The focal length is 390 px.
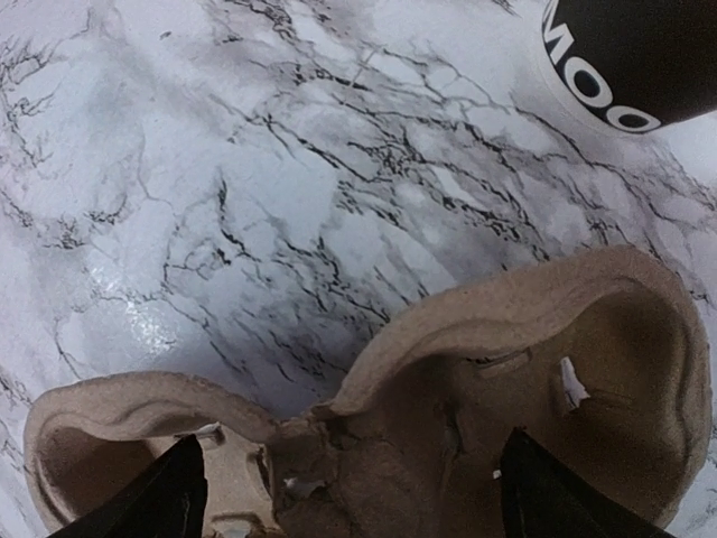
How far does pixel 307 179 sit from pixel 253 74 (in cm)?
4.7

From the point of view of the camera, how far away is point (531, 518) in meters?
0.075

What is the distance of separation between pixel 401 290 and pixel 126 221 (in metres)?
0.103

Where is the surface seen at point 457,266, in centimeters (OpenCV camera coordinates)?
(3.6, 0.0, 12.4)

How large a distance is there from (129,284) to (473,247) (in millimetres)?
122

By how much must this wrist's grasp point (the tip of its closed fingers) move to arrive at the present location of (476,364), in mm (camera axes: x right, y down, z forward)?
(41, -19, 26)

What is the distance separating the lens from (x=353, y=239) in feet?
0.409

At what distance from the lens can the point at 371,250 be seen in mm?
124

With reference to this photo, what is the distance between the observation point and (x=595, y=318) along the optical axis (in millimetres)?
106

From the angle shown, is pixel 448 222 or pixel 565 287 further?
pixel 448 222

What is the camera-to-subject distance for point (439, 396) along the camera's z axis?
4.69 inches

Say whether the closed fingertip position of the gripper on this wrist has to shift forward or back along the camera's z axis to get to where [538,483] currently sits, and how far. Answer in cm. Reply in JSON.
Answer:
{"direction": "back", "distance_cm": 2.2}

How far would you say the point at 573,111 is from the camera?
0.120 metres

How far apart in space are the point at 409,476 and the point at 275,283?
73 millimetres

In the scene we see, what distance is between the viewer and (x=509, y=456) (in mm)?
89

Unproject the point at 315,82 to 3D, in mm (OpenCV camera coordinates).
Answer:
(-12, -65, 127)

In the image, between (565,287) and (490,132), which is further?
(490,132)

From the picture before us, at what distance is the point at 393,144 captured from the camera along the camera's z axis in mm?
125

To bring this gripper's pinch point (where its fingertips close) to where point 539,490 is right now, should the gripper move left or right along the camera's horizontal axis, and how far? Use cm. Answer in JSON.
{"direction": "right", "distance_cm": 4.2}

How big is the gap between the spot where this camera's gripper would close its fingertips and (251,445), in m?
0.045

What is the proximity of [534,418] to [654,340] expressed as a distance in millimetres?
54

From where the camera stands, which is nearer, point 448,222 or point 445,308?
point 445,308

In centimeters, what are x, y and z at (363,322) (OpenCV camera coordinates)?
(0.5, 1.8, 12.4)

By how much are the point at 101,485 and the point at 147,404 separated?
62 millimetres

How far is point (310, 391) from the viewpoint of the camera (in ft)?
0.405
